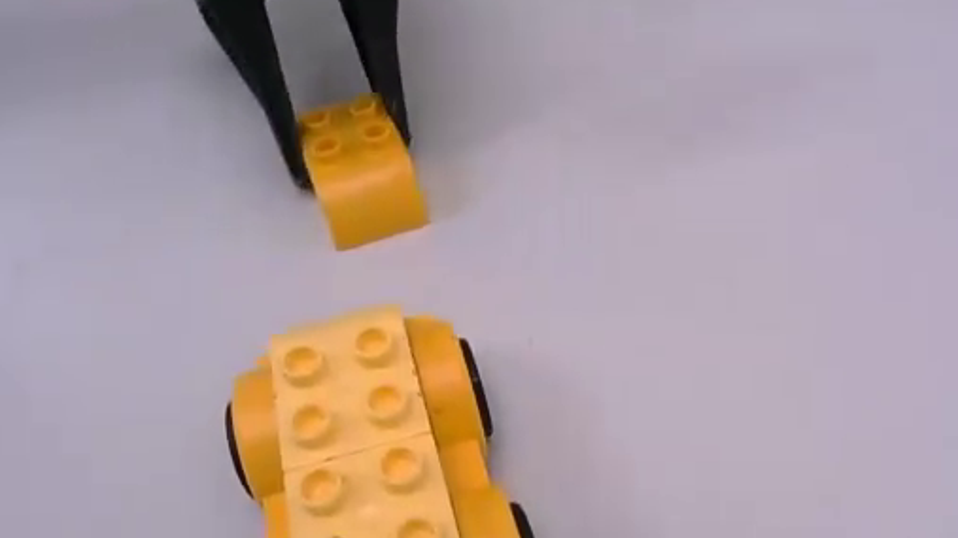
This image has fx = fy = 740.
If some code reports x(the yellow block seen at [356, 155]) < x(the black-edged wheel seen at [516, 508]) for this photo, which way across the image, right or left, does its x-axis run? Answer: right
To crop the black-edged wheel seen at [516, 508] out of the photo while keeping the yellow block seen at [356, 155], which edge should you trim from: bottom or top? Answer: bottom
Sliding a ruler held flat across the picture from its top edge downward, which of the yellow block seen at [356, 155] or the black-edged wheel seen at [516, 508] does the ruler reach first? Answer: the yellow block
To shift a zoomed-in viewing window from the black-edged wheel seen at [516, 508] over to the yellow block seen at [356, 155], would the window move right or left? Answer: left
